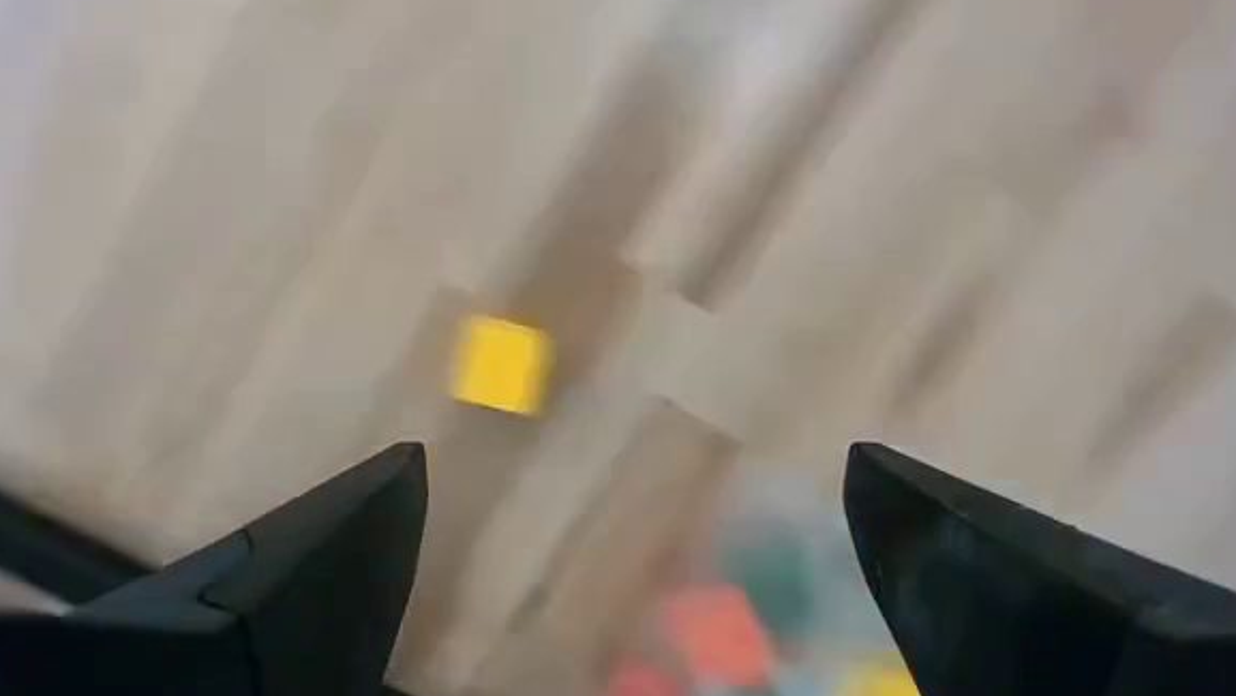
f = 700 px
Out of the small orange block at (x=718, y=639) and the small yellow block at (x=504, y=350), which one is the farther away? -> small orange block
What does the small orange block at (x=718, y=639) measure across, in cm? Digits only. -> 4.0
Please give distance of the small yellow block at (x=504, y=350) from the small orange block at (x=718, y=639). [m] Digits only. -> 0.179
